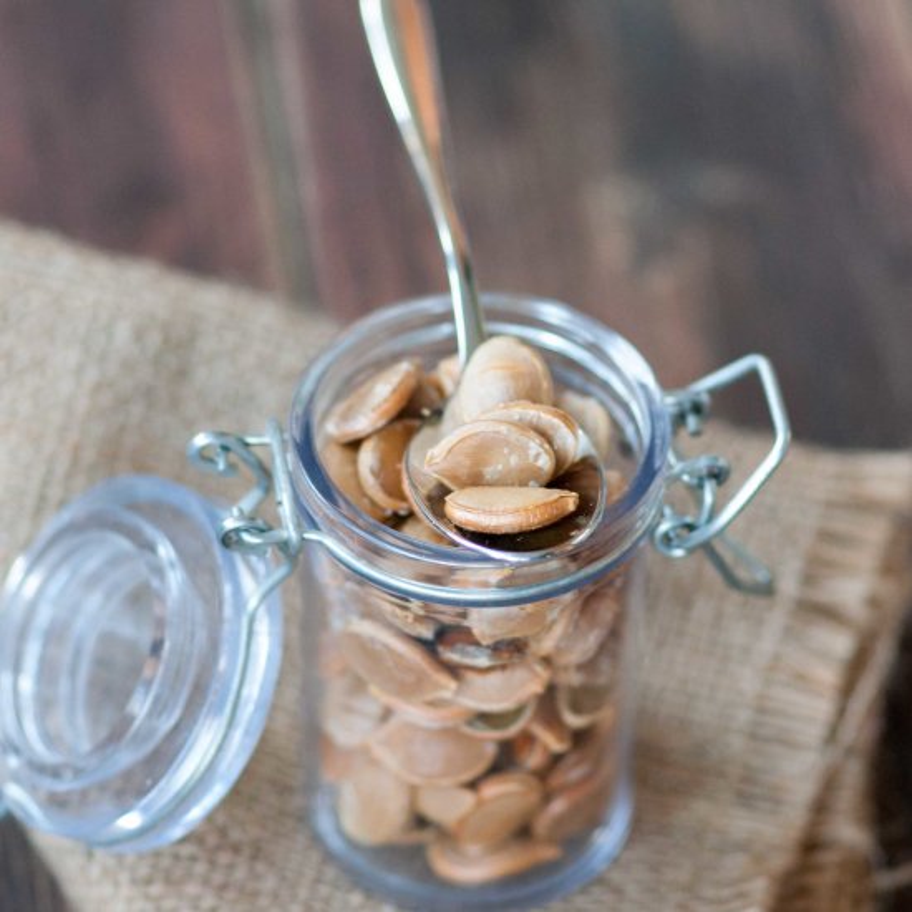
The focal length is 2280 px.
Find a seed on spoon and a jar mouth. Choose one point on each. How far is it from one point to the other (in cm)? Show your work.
Seed on spoon: pixel (508, 508), depth ≈ 28.9 cm
Jar mouth: pixel (436, 337), depth ≈ 34.1 cm
Offset in the image plane ≈ 2.6 cm
Depth offset = 34.1 − 28.9 = 5.2 cm
Total distance = √(offset in the image plane² + depth offset²) = √(2.6² + 5.2²) = 5.8 cm
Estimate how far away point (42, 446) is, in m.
0.376
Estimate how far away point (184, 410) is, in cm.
38.6
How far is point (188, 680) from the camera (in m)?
0.322
